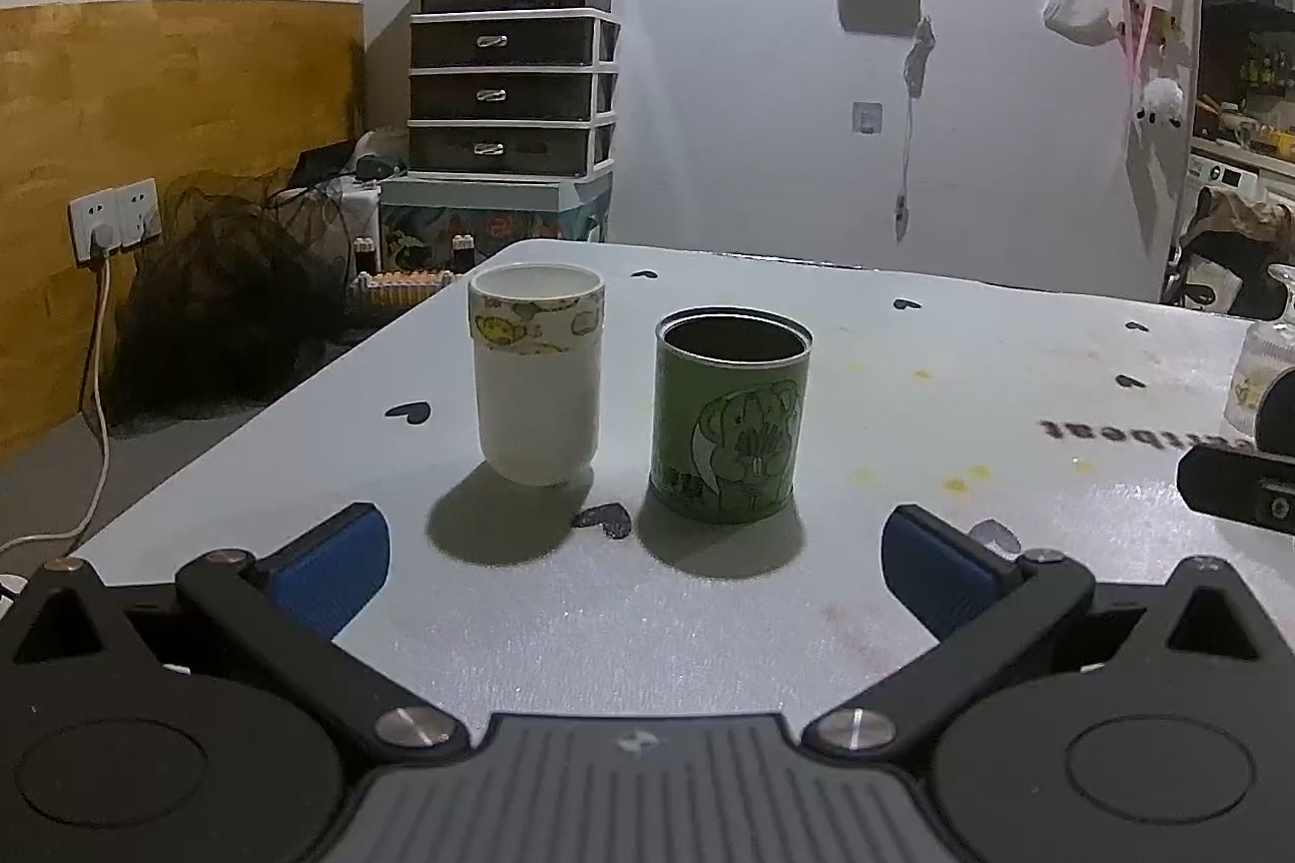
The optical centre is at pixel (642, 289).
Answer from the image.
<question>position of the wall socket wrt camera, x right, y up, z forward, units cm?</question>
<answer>-71.8, 16.4, 84.2</answer>
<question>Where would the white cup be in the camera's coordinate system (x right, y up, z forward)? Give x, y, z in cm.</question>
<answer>-4.4, -1.6, 33.4</answer>
